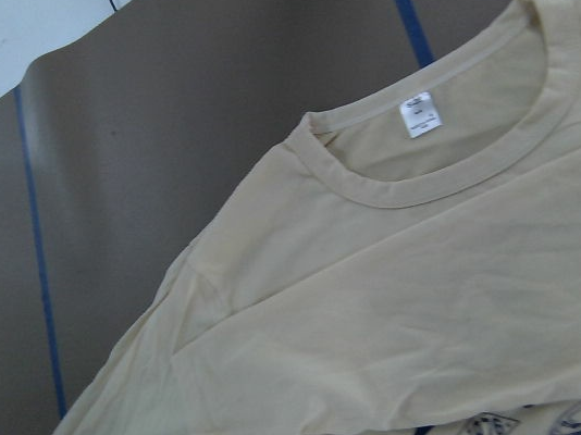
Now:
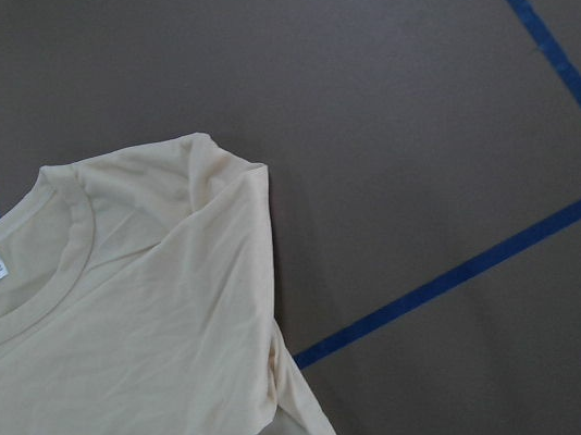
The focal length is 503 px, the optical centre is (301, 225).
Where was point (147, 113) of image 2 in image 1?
out of view
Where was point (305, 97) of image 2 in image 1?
out of view
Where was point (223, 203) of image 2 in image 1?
out of view
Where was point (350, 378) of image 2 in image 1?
out of view
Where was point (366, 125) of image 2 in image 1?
out of view
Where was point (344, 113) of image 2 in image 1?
out of view
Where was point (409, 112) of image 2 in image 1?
out of view
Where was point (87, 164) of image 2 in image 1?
out of view
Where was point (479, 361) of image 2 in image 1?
out of view
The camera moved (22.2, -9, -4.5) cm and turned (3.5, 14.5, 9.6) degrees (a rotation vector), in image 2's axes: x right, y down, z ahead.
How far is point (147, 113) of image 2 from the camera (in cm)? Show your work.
Match in image 1: out of view, so can't triangulate
Estimated depth ≈ 37.2 cm
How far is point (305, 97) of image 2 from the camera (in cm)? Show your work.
Match in image 1: out of view, so can't triangulate
Estimated depth ≈ 34.2 cm
